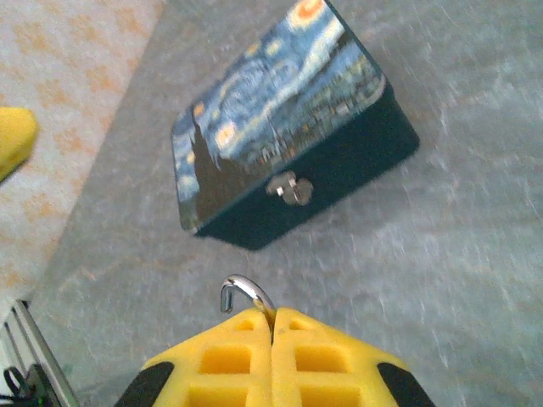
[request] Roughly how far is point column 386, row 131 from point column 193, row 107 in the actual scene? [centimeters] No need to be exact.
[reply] 18 cm
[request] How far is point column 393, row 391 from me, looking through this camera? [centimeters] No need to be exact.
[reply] 6 cm
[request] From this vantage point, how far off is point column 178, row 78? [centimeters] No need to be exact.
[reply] 52 cm
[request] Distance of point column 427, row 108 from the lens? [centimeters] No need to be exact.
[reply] 24 cm
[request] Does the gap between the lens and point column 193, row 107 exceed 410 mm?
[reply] no
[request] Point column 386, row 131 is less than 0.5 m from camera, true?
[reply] yes
